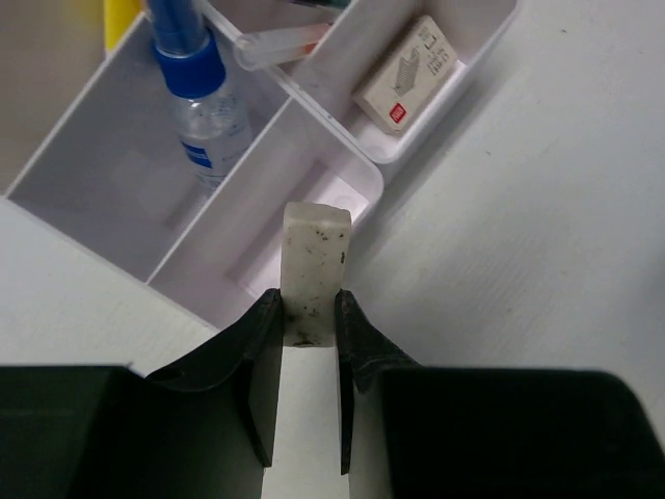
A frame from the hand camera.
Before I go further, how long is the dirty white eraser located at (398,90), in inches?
2.2 inches.
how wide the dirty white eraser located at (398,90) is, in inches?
1.3 inches.
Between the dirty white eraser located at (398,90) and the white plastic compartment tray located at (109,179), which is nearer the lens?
The white plastic compartment tray.
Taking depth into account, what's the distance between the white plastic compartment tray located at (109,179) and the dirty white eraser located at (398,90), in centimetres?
14.8 centimetres.
